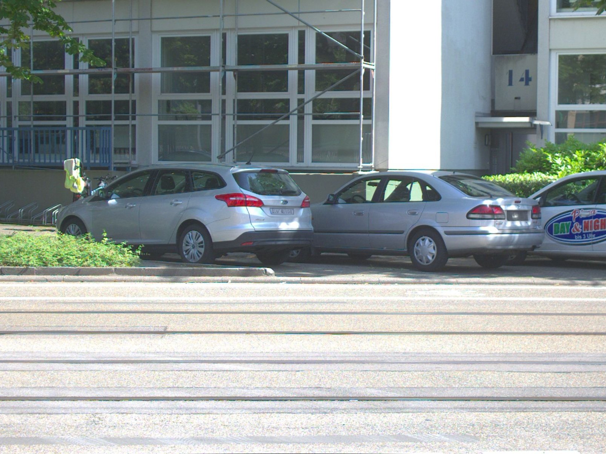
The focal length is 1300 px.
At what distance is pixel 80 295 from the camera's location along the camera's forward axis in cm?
1459

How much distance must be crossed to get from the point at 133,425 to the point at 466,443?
1.94m

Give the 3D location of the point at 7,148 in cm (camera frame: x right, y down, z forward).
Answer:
(-639, -169, 2803)

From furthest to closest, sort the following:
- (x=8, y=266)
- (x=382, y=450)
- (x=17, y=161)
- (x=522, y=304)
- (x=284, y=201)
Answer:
(x=17, y=161), (x=284, y=201), (x=8, y=266), (x=522, y=304), (x=382, y=450)

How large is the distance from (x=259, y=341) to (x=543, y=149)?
64.2 ft

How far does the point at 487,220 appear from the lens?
17.7 metres

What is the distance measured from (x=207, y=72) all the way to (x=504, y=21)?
9191mm

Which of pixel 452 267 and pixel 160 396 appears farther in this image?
pixel 452 267

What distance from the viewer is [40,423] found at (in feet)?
24.9

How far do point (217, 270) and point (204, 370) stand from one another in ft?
24.5

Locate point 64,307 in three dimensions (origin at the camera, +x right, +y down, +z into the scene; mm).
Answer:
(-2434, 816, 13193)

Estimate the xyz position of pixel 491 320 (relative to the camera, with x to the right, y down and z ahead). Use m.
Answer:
(1.80, 0.89, 12.48)

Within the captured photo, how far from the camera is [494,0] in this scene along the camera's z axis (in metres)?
32.4

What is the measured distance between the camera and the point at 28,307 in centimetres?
1306

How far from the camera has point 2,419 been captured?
7652 mm

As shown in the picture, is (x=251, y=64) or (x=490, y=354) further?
(x=251, y=64)

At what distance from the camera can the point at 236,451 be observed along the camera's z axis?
7.06 metres

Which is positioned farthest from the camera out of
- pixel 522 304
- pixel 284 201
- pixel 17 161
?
pixel 17 161

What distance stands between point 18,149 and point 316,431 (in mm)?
23617

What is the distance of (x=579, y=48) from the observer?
104 ft

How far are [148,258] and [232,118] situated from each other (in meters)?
9.82

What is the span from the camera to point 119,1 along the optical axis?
28.7 metres

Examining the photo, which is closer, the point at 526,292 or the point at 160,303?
the point at 160,303
